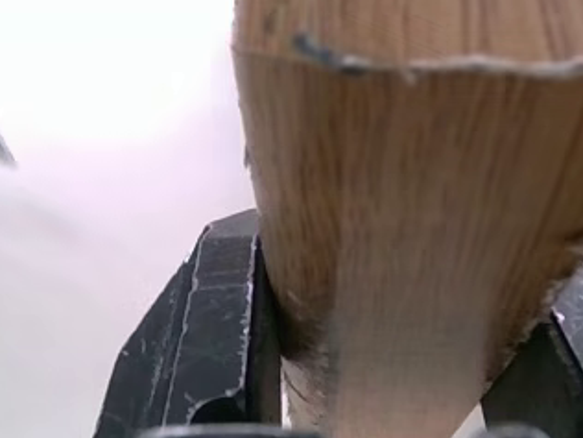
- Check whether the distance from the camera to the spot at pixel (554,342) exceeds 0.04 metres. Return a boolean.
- true
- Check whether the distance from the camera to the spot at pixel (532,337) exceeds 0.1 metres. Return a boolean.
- false
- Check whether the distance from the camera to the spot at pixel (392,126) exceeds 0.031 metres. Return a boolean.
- true
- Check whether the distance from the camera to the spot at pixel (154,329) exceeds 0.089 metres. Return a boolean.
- false
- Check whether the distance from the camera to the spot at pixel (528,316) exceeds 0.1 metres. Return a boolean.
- false
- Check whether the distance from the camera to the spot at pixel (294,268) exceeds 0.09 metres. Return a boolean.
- false
